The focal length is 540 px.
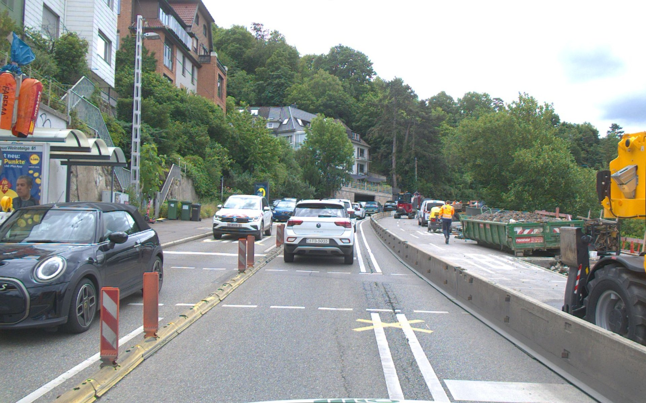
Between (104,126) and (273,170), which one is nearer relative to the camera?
(104,126)

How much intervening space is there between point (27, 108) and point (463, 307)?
864 cm

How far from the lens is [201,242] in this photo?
1879cm

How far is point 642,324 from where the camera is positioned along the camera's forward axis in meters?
4.78

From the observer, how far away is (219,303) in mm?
8002

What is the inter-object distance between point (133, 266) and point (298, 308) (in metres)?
2.39

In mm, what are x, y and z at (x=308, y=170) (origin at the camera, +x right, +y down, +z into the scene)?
(-2483, -3354, 68331)

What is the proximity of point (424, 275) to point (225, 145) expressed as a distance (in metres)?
37.3

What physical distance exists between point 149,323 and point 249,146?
146ft

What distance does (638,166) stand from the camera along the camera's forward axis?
600 centimetres

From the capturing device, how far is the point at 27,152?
12.0 m

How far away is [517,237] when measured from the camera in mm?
17127

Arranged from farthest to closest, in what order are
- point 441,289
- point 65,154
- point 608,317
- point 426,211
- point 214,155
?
1. point 214,155
2. point 426,211
3. point 65,154
4. point 441,289
5. point 608,317

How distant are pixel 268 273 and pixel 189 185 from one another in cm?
2743

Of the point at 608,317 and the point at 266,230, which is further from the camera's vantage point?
the point at 266,230

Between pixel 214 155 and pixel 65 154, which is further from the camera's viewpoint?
pixel 214 155

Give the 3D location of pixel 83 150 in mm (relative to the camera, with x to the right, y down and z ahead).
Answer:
(-6320, -1168, 14010)

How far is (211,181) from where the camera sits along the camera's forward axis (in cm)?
4140

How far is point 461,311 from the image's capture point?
7914mm

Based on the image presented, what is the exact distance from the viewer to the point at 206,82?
60.4 metres

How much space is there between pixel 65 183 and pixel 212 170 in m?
24.4

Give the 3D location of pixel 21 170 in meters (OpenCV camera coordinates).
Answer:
(-6.96, -0.60, 12.31)

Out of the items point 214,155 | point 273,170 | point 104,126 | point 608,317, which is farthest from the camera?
point 273,170
